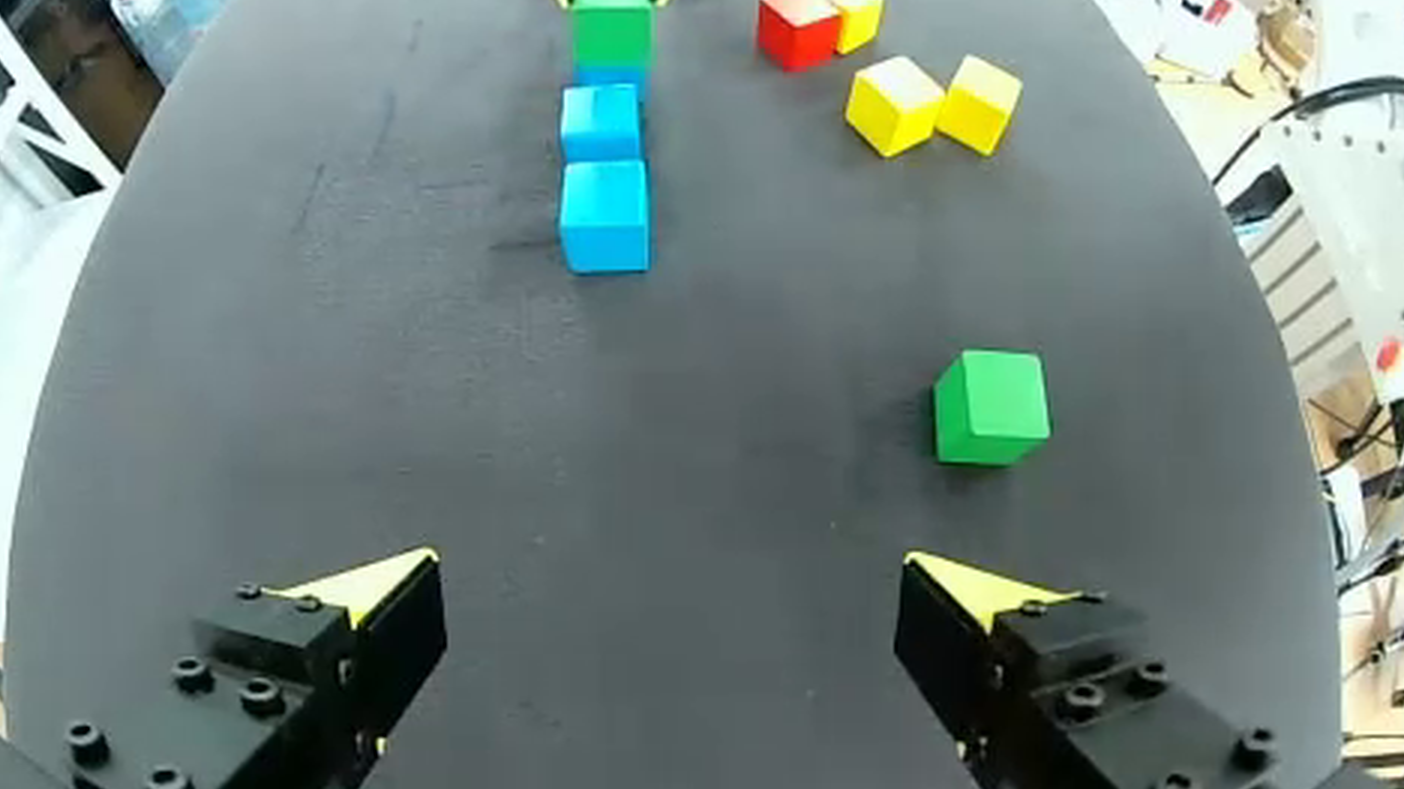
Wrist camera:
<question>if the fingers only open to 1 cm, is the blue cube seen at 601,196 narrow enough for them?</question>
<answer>no</answer>
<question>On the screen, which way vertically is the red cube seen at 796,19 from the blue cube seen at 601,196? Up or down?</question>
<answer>up</answer>
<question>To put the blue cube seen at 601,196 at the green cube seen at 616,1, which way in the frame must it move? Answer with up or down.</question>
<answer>up</answer>
